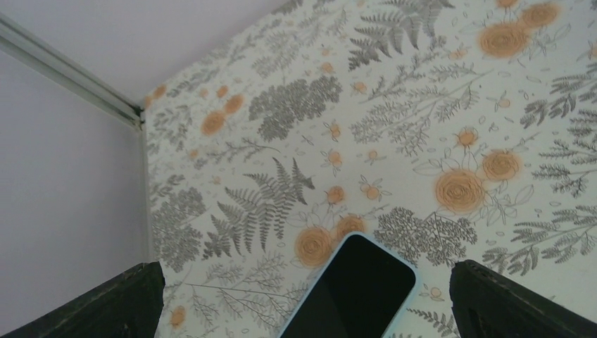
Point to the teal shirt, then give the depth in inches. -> I'd need a view that shows the teal shirt, and this one doesn't.
Depth reading at pixel (266, 151)? -> Along the camera's viewing axis, pixel (266, 151) is 14.9 inches out.
I need to know if the light blue case is closer than 6.7 inches to the camera. -> No
